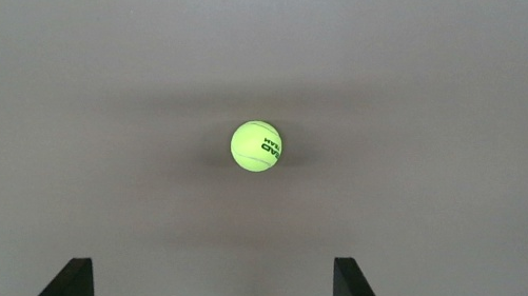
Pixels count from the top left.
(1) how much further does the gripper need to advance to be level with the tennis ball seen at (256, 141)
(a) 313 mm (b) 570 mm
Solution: a
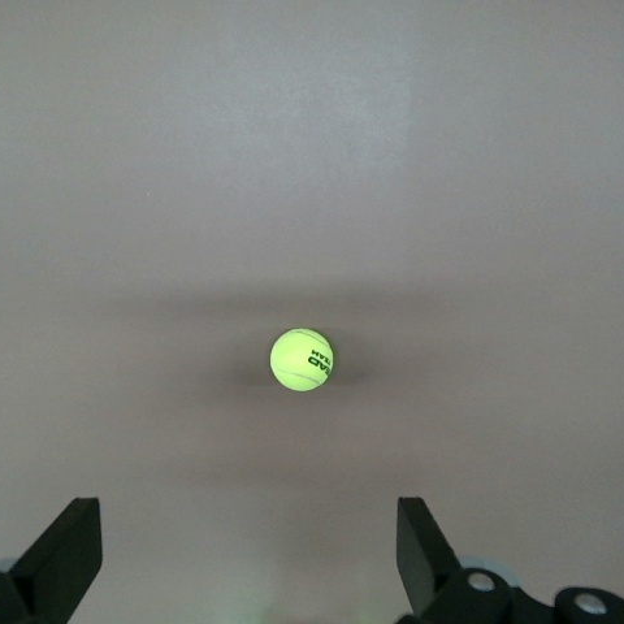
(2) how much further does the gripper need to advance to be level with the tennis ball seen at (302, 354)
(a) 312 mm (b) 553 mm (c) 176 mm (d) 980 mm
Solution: a
